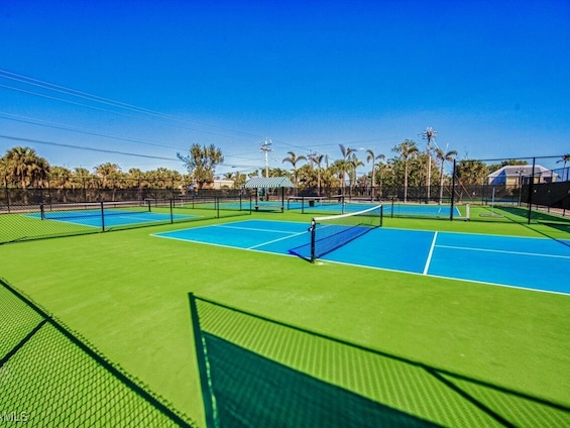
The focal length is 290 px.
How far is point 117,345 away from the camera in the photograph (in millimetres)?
3766

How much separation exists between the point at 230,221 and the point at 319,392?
15.3 metres

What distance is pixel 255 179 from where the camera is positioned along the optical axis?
3237 centimetres

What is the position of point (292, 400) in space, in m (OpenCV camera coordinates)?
(0.07, 1.81, 2.83)

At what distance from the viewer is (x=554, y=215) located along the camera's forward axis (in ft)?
67.9

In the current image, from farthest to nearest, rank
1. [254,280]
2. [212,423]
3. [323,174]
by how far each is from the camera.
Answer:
[323,174] → [254,280] → [212,423]

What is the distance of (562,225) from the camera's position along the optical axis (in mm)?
15153

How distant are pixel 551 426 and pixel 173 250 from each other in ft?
30.0

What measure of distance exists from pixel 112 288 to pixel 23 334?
1.88 meters

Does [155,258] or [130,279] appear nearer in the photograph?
[130,279]

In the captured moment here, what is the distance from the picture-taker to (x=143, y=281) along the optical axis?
6.38 metres

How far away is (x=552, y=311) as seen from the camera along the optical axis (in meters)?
4.85

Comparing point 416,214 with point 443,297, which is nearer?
point 443,297

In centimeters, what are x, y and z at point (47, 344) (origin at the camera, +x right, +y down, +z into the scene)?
(-313, 173, 379)

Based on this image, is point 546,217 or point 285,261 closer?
point 285,261

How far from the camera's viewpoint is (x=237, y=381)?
309 cm

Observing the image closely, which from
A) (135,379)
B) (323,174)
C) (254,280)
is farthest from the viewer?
(323,174)

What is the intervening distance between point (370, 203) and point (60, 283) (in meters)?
32.7

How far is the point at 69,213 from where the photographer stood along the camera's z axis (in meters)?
24.2

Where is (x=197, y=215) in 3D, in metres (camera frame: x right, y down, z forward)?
(-6.57, 0.12, 21.59)

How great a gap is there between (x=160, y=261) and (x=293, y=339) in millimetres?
5430

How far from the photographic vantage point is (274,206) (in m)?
31.7

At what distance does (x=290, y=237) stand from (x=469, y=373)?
9183mm
